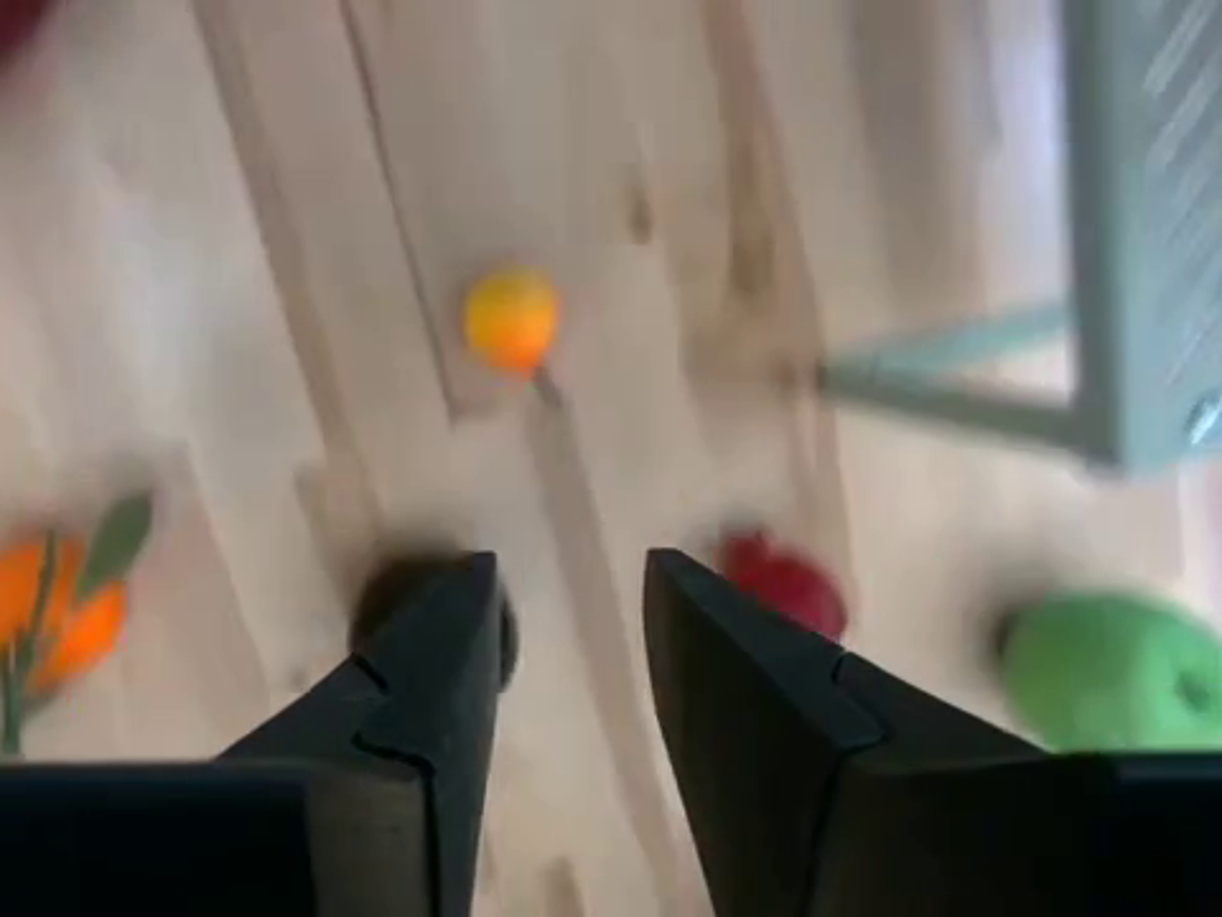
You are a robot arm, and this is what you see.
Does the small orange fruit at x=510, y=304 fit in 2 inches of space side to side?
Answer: Yes.
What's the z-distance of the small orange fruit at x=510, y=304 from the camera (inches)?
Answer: Approx. 10 inches.
